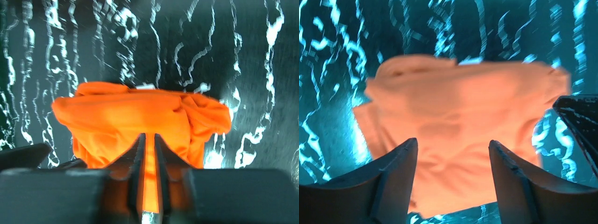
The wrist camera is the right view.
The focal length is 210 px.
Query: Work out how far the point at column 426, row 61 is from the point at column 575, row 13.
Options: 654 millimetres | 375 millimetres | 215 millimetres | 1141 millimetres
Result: 215 millimetres
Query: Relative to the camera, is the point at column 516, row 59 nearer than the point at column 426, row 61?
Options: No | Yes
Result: No
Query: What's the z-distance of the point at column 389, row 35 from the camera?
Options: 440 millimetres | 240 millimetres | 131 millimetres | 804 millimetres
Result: 240 millimetres
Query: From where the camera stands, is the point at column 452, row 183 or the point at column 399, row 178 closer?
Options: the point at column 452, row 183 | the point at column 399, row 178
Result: the point at column 399, row 178
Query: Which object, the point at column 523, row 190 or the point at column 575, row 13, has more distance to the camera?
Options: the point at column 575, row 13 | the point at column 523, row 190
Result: the point at column 575, row 13
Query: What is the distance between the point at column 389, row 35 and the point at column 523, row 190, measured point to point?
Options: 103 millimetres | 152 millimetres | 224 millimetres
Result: 224 millimetres
